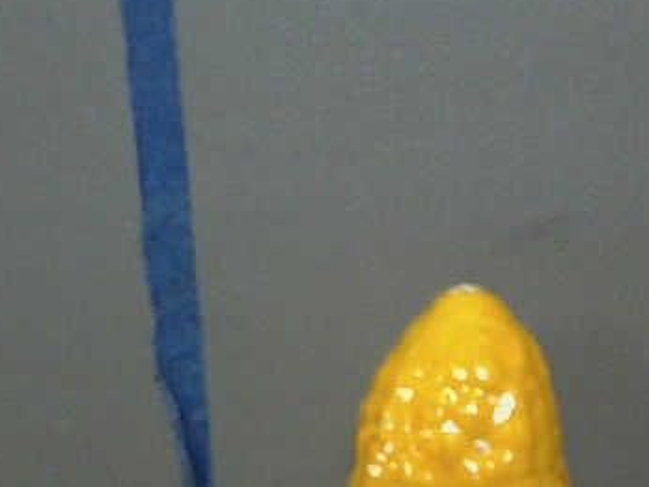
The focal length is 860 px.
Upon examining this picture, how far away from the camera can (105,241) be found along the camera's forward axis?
0.17 meters

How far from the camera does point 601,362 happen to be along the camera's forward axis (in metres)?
0.16

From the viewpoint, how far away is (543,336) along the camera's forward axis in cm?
16.5

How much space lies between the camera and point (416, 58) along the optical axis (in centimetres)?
16.2

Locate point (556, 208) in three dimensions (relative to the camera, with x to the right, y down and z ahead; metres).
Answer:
(0.044, -0.007, 0.162)

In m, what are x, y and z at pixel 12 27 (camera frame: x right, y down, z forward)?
(-0.059, -0.041, 0.167)

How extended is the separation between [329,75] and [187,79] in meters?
0.03

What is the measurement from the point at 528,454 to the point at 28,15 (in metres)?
0.12

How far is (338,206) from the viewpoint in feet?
0.54

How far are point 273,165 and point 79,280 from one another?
1.74 inches

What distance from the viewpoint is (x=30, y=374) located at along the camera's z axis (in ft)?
0.57

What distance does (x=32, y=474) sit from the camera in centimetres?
17.5

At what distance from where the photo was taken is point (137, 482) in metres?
0.17

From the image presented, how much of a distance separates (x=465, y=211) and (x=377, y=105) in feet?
0.09

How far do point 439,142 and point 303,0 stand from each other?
37mm

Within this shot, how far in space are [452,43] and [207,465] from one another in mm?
95

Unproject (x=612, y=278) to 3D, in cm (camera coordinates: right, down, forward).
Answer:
(5.5, 0.7, 16.3)

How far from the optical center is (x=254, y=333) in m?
0.17

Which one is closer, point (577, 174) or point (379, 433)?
point (379, 433)

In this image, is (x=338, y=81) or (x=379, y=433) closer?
(x=379, y=433)
